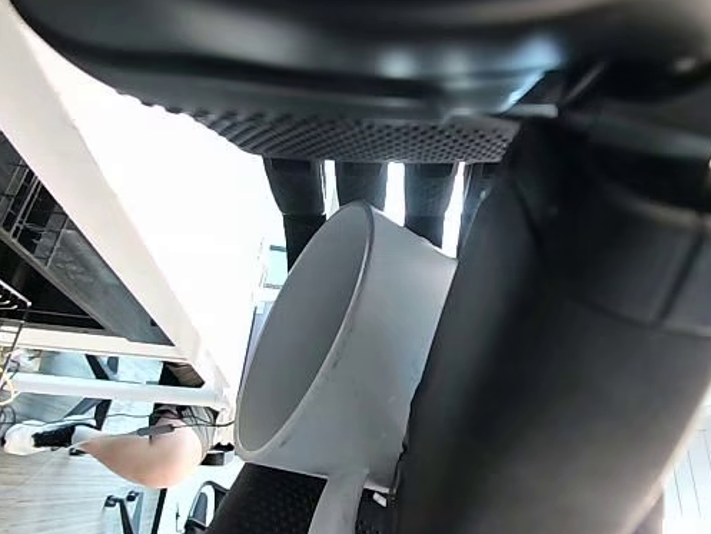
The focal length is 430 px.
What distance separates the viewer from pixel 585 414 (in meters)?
0.048

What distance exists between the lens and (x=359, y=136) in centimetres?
8.1

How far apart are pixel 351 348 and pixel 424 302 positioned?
2.1 cm

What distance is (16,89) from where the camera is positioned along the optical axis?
20.3 cm

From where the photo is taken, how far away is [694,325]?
0.042 meters

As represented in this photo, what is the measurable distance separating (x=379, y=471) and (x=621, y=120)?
85mm

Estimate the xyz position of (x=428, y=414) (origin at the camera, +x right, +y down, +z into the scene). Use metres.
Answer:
(0.011, 0.023, 0.063)

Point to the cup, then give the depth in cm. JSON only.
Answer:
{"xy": [332, 352], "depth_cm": 8.9}

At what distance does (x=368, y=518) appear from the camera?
9.7 centimetres

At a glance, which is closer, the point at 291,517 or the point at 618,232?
the point at 618,232

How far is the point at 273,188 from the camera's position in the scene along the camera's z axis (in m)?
0.139

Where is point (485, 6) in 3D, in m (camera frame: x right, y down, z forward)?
(0.012, -0.025, 0.040)

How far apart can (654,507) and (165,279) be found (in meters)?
0.382

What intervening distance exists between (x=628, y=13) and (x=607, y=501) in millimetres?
57

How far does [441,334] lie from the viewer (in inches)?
2.46

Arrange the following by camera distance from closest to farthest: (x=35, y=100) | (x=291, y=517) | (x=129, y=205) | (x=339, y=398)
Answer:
(x=339, y=398), (x=291, y=517), (x=35, y=100), (x=129, y=205)

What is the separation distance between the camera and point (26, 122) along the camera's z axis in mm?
219

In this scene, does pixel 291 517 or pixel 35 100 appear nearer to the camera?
pixel 291 517
